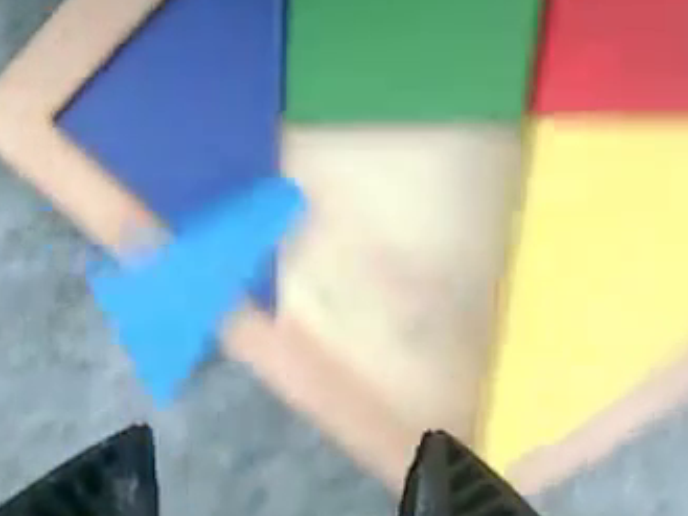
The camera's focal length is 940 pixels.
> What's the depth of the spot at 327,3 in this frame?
13.9 cm.
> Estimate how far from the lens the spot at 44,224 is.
15.9 cm.
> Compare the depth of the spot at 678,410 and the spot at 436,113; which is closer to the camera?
The spot at 436,113.
